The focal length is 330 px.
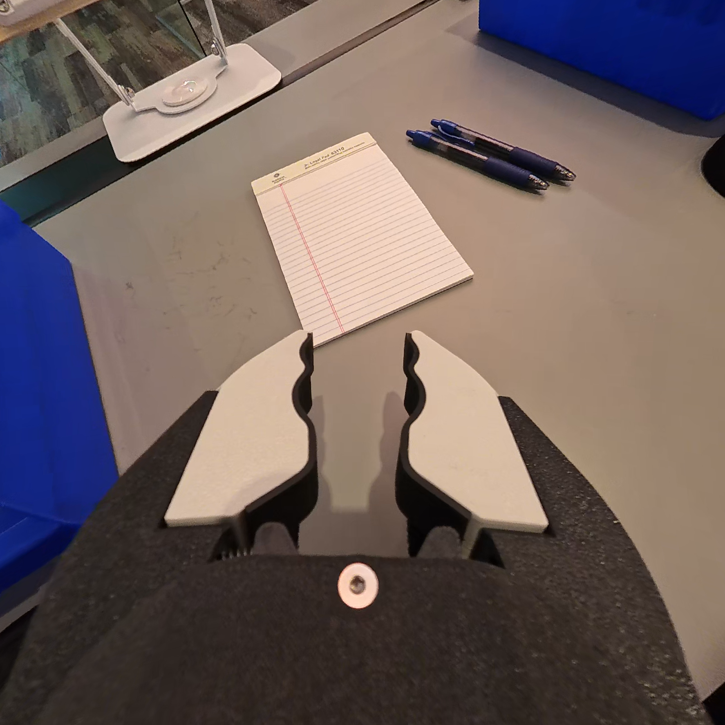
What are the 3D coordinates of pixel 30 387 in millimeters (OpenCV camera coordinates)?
(-188, 14, 187)

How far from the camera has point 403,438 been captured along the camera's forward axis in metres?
0.08

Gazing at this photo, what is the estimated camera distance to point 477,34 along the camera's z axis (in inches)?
14.34

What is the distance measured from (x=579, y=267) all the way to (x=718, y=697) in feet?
0.71

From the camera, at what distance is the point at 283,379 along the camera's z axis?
0.10 m

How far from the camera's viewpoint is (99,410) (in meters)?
0.24

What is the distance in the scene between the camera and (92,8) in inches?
121.73

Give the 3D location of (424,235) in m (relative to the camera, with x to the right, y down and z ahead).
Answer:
(0.049, -0.100, 0.255)

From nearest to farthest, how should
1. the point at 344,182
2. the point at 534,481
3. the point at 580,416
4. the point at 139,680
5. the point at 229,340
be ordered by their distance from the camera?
the point at 139,680, the point at 534,481, the point at 580,416, the point at 229,340, the point at 344,182

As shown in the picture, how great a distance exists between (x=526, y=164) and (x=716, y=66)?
13.2 centimetres

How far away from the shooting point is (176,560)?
0.06 metres

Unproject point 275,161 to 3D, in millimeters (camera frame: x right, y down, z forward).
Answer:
(-89, -208, 334)

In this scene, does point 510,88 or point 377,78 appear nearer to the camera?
point 510,88

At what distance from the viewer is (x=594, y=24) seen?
27.2 cm

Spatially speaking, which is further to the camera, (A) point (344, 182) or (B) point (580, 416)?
(A) point (344, 182)

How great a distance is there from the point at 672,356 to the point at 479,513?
0.20 meters

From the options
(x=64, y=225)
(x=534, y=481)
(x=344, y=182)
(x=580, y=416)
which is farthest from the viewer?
(x=64, y=225)

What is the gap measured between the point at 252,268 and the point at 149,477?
0.780 ft

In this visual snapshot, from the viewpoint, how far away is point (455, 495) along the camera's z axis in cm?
6.8

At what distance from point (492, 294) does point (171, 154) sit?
0.40 m

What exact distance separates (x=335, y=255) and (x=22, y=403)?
21.1 centimetres

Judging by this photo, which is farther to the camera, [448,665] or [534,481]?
[534,481]

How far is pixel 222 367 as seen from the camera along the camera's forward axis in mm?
241
